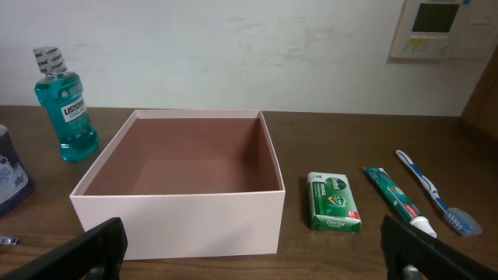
Suppose someone rolled the green packet near (x=332, y=207) directly at the toothbrush near (x=459, y=218). Would it head toward the right or left of the photo?
Answer: right
If the wrist rolled 180 degrees so the camera is upside down, would the toothbrush near (x=459, y=218) show up to the right or left of the green packet near (x=332, y=207)?
Answer: left
